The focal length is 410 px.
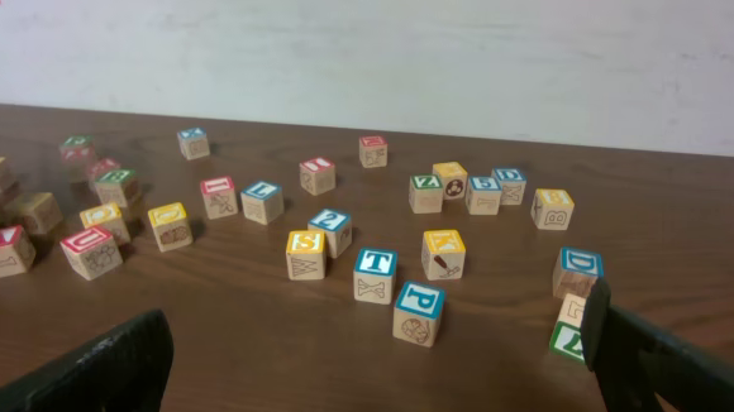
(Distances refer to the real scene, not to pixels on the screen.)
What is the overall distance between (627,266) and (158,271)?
0.417 metres

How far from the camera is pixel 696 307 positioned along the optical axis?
12.93 inches

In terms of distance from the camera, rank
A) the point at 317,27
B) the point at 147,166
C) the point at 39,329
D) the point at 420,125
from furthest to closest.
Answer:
the point at 420,125 > the point at 317,27 > the point at 147,166 > the point at 39,329

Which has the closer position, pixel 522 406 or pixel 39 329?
pixel 522 406

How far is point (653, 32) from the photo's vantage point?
487mm

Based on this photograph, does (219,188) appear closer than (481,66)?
Yes

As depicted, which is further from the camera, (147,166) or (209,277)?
(147,166)

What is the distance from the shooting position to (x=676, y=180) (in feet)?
1.652

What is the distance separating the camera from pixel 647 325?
0.080 metres

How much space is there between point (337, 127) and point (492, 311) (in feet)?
1.296

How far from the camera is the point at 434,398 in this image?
26.0 cm

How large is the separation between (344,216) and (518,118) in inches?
13.26

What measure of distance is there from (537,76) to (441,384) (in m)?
0.434

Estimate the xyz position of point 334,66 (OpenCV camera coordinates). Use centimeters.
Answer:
(-4.5, -19.8, 57.8)

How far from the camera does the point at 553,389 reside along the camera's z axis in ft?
0.872

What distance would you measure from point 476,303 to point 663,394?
262 millimetres

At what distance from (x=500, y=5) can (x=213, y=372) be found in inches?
19.80

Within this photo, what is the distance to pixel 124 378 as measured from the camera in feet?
0.254

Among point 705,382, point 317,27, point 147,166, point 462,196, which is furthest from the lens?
point 317,27

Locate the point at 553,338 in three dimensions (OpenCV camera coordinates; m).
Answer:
(0.132, 0.094, 0.289)

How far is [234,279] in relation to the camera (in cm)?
34.8

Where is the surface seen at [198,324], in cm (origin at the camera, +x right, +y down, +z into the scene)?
(-12.5, 8.8, 30.8)

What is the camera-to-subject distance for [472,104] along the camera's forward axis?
22.53 inches
